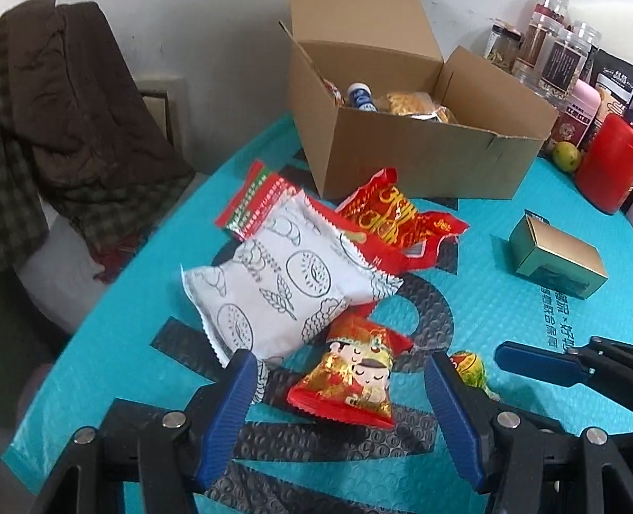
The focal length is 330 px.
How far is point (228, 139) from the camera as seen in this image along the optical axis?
0.827 m

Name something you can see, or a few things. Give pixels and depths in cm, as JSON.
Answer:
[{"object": "cardboard box", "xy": [417, 161], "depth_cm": 25.5}, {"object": "teal mat", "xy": [577, 334], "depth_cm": 20.9}, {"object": "small red candy packet", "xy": [354, 377], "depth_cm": 14.5}]

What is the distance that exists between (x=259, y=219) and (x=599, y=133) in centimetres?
52.2

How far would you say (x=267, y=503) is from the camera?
123 mm

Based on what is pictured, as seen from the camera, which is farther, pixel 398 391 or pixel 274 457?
pixel 398 391

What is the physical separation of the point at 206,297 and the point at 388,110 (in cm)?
33.1

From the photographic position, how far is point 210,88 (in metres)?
0.721

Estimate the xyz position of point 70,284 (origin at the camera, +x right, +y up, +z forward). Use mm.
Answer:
(-462, -45, 478)

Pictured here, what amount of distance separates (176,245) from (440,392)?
0.638 ft

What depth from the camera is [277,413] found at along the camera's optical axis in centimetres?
15.6

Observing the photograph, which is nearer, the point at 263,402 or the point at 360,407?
the point at 360,407

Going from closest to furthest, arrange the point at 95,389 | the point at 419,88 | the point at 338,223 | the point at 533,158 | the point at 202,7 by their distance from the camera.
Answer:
the point at 95,389 < the point at 338,223 < the point at 533,158 < the point at 419,88 < the point at 202,7

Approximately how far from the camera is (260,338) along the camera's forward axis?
0.498 feet

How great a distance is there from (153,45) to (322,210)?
0.819 m

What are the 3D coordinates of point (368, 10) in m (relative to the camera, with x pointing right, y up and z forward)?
(0.071, 0.373, 0.383)

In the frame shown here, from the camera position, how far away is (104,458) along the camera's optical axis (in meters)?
0.058

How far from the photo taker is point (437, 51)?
0.400m

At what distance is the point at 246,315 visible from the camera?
0.155 metres
